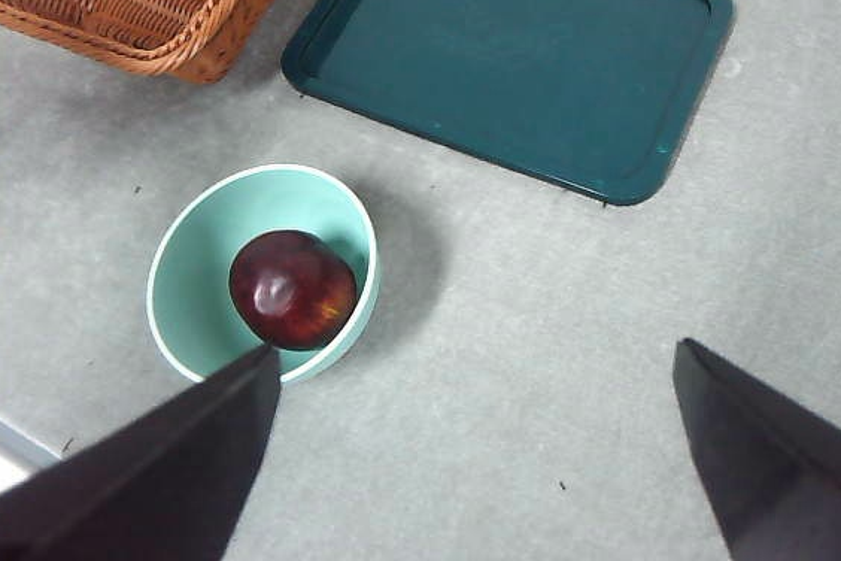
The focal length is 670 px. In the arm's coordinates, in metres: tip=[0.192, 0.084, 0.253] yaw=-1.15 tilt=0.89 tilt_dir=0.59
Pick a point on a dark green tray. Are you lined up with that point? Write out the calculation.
Dark green tray: at (510, 46)
Spot straight below the gripper: (577, 494)
Error right in the image ≈ -0.024 m
Error up in the image ≈ 0.267 m
Image right, in the arm's axes = (cos(yaw), sin(yaw)) = (cos(-1.15), sin(-1.15)) = (0.408, -0.913)
Image up, in the arm's axes = (-sin(yaw), cos(yaw)) = (0.913, 0.408)
Move = error right × image right + error up × image up = -0.024 × (0.408, -0.913) + 0.267 × (0.913, 0.408) = (0.234, 0.131) m
New position = tip + move = (0.192, 0.084) + (0.234, 0.131) = (0.426, 0.215) m
Distance to move = √(0.234² + 0.131²) = 0.268 m
Lined up (within 0.02 m)? 0.268 ≥ 0.02, so no
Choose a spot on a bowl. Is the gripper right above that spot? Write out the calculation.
Bowl: at (190, 279)
Spot straight below the gripper: (577, 494)
Error right in the image ≈ -0.196 m
Error up in the image ≈ 0.104 m
Image right, in the arm's axes = (cos(yaw), sin(yaw)) = (cos(-1.15), sin(-1.15)) = (0.408, -0.913)
Image up, in the arm's axes = (-sin(yaw), cos(yaw)) = (0.913, 0.408)
Move = error right × image right + error up × image up = -0.196 × (0.408, -0.913) + 0.104 × (0.913, 0.408) = (0.015, 0.221) m
New position = tip + move = (0.192, 0.084) + (0.015, 0.221) = (0.207, 0.305) m
Distance to move = √(0.015² + 0.221²) = 0.222 m
Lined up (within 0.02 m)? 0.222 ≥ 0.02, so no
